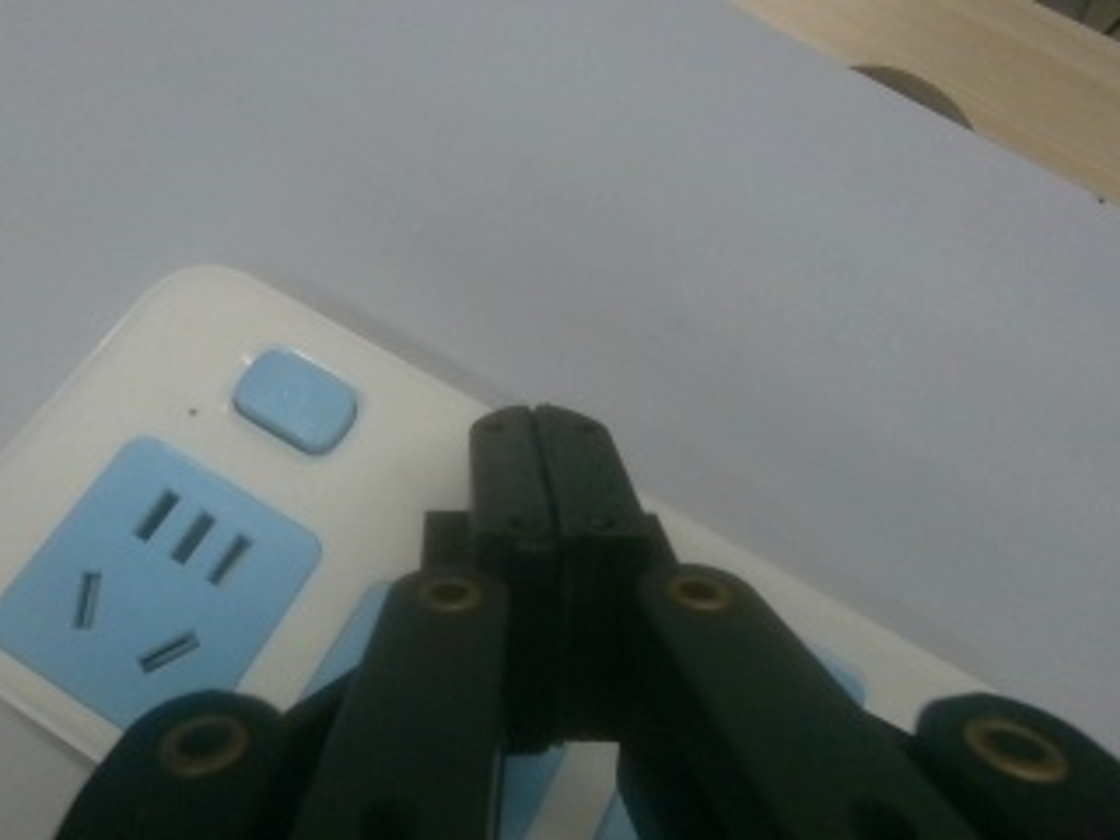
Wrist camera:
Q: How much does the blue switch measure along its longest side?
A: 1.9 cm.
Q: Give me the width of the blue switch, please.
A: 1.3 cm.
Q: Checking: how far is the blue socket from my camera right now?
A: 10.6 cm.
